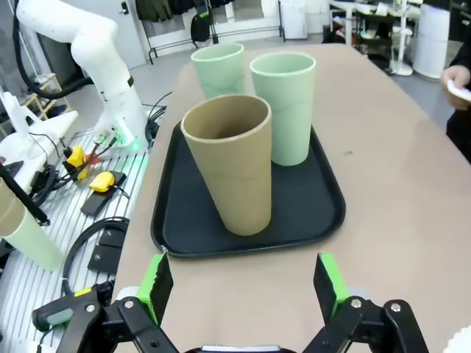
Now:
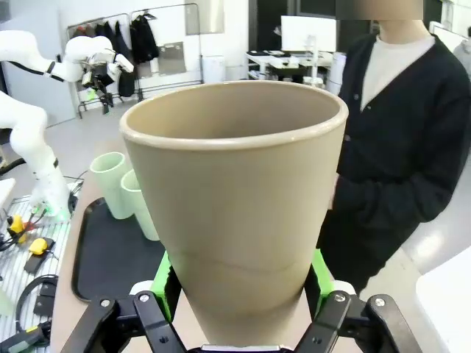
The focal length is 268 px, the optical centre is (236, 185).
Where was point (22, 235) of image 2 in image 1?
[82, 170]
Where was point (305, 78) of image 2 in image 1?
[393, 28]
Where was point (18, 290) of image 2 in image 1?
[70, 238]
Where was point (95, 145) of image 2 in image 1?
[168, 88]
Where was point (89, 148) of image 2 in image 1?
[162, 91]
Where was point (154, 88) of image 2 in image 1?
[230, 33]
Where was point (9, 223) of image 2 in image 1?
[66, 156]
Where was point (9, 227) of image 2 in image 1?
[65, 160]
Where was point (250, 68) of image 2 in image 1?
[334, 15]
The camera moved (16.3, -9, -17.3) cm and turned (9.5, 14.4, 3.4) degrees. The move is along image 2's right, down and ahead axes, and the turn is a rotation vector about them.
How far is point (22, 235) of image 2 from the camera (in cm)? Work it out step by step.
In image 1: (82, 170)
Lens distortion: too large to triangulate
Depth ≈ 73.6 cm
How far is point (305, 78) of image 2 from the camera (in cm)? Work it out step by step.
In image 1: (393, 28)
Lens distortion: too large to triangulate
Depth ≈ 291.9 cm
